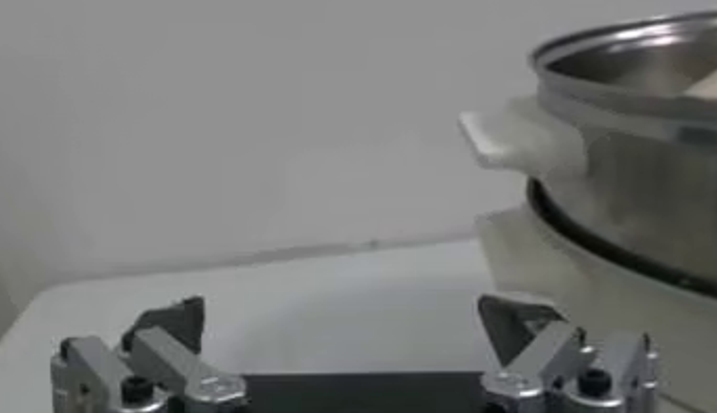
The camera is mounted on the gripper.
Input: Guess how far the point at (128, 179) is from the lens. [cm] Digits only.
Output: 66
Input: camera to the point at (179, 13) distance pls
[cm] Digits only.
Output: 61
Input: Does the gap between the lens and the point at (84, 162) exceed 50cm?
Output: Yes.
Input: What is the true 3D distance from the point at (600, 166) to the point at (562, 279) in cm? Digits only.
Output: 6
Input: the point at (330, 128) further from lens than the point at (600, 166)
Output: Yes.
